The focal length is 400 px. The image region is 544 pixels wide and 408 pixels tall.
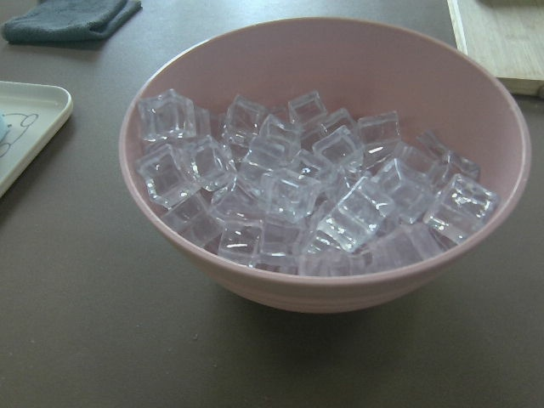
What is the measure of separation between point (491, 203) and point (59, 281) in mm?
254

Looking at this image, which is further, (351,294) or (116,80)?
(116,80)

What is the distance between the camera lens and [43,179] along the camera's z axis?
31.7 cm

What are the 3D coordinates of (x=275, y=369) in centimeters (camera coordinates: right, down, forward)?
(0.2, 8.9, 21.6)

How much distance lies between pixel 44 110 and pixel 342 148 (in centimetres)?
29.3

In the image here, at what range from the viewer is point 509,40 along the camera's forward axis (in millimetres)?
384

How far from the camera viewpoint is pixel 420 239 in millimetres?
161

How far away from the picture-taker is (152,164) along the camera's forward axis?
18.7 cm

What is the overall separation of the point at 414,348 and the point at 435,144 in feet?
0.396

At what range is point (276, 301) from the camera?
167 mm

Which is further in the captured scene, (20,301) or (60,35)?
(60,35)

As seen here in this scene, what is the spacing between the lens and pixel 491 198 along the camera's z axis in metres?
0.173

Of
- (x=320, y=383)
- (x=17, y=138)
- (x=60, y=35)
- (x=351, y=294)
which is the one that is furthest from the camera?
(x=60, y=35)

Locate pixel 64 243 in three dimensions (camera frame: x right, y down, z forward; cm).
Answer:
(-14.6, 2.6, 27.7)

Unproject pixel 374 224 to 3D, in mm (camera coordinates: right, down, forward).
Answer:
(45, 8, 173)

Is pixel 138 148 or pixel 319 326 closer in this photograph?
pixel 138 148

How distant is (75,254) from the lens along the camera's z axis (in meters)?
0.270

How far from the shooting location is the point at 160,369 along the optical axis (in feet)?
0.720

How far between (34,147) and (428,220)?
0.312m

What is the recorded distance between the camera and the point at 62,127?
35.9 cm

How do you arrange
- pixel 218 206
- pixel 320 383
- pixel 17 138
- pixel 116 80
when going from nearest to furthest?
pixel 218 206
pixel 320 383
pixel 17 138
pixel 116 80

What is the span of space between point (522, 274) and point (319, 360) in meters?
0.139

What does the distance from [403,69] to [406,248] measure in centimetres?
14.7
